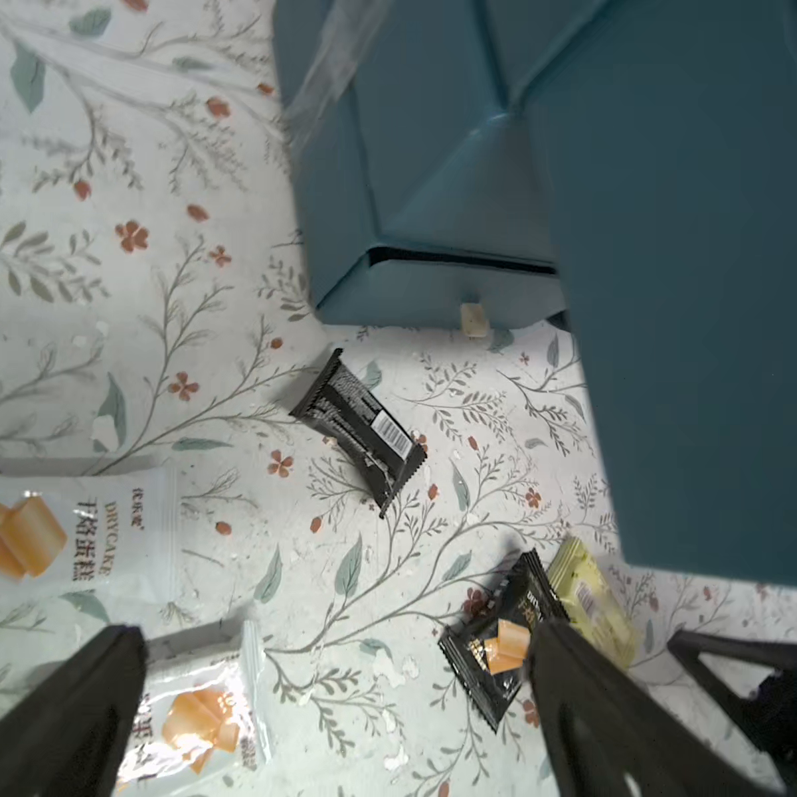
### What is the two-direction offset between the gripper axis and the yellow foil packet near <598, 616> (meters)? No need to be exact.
You'd move 0.17 m to the right and 0.17 m down.

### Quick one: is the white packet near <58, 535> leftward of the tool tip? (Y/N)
Y

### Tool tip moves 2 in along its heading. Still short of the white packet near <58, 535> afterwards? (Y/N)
Y

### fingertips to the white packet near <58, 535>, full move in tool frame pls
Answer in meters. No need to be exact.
The TCP reaches the white packet near <58, 535> after a tool-frame translation of 0.11 m to the left, 0.04 m down and 0.07 m forward.

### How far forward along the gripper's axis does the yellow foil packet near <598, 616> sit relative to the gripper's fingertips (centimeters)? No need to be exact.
14 cm more.

